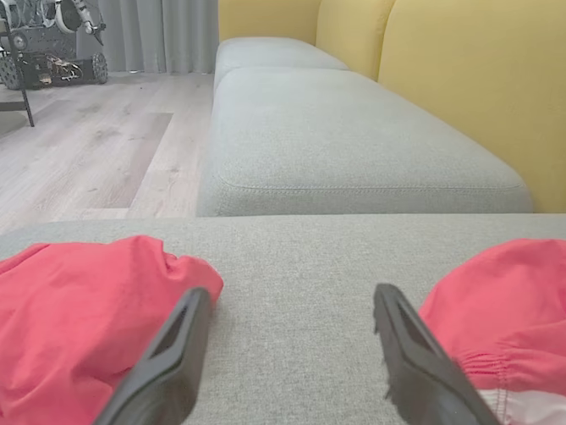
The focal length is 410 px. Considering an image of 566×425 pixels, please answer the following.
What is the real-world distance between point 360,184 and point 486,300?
38.4 cm

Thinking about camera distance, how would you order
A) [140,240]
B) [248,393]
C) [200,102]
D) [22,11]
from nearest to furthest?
1. [248,393]
2. [140,240]
3. [200,102]
4. [22,11]

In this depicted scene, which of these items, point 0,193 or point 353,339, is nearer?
point 353,339

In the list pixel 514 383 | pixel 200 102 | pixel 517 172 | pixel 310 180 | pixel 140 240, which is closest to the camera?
pixel 514 383

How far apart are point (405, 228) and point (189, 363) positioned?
386 millimetres

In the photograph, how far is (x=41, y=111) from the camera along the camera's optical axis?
2318mm

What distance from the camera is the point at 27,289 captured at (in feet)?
0.83

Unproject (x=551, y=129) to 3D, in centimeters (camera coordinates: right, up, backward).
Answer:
(46.4, 14.3, -71.9)

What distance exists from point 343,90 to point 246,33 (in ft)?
6.15

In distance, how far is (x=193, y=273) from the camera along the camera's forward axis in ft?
0.83

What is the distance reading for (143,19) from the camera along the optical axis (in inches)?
135.93

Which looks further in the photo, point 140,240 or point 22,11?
point 22,11

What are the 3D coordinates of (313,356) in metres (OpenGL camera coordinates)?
(0.020, -0.093, -0.257)

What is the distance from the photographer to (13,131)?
198.0 centimetres

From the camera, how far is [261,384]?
0.777ft

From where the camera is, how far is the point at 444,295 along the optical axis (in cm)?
29.2

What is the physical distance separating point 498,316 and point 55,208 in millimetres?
1324

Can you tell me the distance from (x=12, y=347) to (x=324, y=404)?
0.17 m

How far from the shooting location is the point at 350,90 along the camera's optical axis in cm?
117.0

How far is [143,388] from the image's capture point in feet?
0.23

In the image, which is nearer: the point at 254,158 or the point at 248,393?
the point at 248,393

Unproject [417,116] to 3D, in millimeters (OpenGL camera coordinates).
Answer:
(302, 214, -952)

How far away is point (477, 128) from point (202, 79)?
9.150ft
